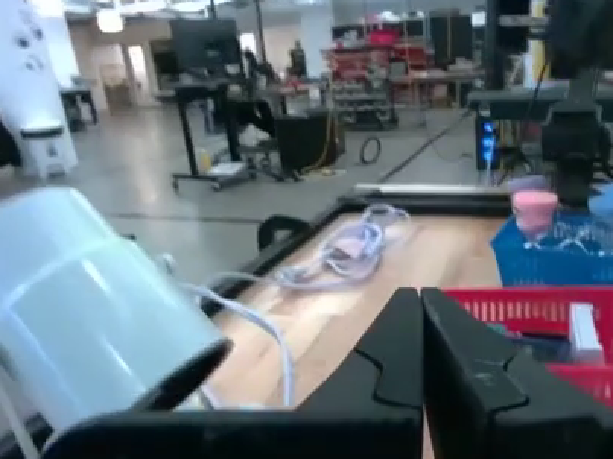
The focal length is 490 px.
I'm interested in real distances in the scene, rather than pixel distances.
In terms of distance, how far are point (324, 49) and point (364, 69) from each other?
0.435m

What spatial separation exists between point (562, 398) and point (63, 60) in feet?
19.258

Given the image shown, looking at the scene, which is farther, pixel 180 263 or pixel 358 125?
pixel 358 125

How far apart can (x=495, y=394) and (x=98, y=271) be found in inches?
11.14

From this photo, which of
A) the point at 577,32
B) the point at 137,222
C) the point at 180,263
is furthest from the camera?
the point at 137,222

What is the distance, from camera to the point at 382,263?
610mm

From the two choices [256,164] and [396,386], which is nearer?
[396,386]

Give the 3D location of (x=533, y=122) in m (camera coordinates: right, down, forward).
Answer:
(0.491, -0.233, 1.007)

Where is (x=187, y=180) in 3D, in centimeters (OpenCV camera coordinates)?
(-107.9, -46.1, 477.8)

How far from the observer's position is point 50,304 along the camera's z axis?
29.3 cm

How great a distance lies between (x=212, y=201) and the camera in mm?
4070

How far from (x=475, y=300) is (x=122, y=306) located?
10.36 inches

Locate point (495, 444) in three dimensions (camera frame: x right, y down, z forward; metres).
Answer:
(0.023, 0.027, 0.058)

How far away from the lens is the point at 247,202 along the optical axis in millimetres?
3895

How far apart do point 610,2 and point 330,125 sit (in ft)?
13.204

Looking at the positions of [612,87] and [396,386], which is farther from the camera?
[612,87]

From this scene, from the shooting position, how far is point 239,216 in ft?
11.914

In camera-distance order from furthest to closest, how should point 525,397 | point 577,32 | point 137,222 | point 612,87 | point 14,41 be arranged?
point 14,41 > point 137,222 > point 612,87 > point 577,32 > point 525,397

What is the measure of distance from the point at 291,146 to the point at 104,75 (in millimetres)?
2437

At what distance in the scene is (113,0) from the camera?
5078 millimetres

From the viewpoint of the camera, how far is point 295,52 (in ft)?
16.219

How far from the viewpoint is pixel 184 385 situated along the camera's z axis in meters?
0.346

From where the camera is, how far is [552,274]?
17.70 inches
